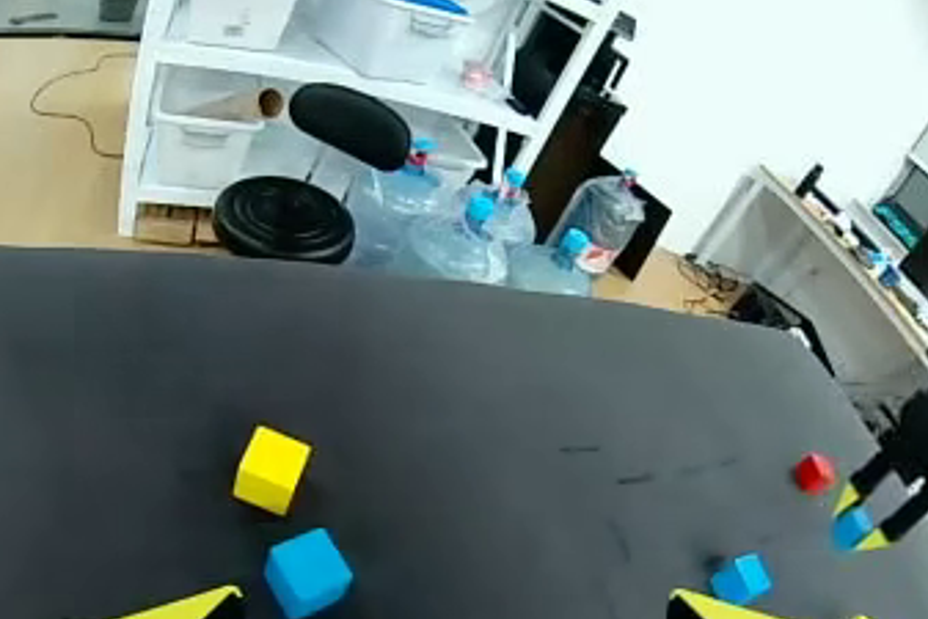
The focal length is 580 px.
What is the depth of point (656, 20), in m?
1.802
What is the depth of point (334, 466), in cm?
33.0
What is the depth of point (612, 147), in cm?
222.7
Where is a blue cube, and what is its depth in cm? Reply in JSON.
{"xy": [307, 573], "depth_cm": 24.7}
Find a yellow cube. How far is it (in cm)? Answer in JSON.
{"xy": [271, 469], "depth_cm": 27.6}
